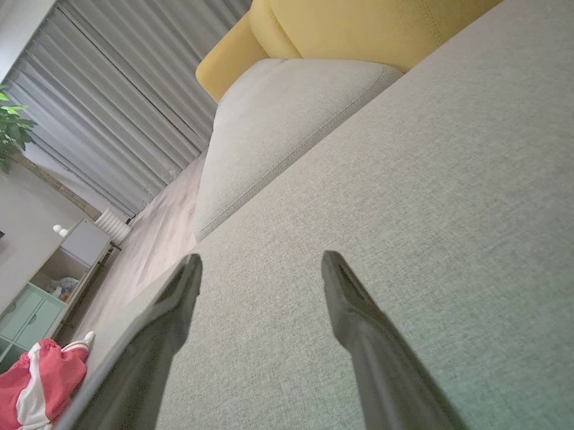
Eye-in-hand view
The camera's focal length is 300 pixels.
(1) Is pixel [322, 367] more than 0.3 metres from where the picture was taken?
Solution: no
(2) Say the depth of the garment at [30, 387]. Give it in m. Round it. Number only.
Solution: 0.34
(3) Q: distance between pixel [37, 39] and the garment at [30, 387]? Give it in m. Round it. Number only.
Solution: 4.15
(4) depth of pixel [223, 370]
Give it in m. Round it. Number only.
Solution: 0.22
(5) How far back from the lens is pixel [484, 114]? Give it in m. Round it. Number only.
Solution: 0.24
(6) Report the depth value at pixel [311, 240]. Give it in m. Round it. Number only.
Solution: 0.26
